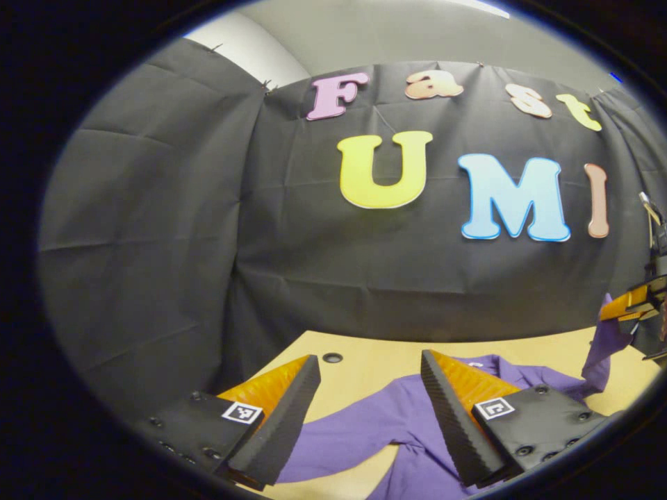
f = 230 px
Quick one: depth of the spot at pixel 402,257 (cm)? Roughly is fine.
71 centimetres
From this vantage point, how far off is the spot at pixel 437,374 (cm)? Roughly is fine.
9 centimetres
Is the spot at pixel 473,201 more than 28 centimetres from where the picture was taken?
Yes
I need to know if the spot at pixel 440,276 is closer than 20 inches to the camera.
No
